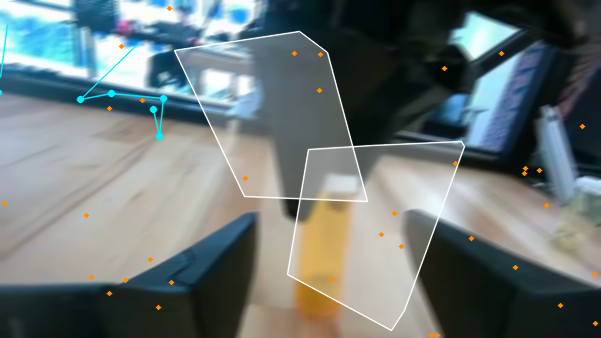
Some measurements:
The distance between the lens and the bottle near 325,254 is 139 millimetres.
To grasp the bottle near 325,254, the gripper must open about 23 millimetres.
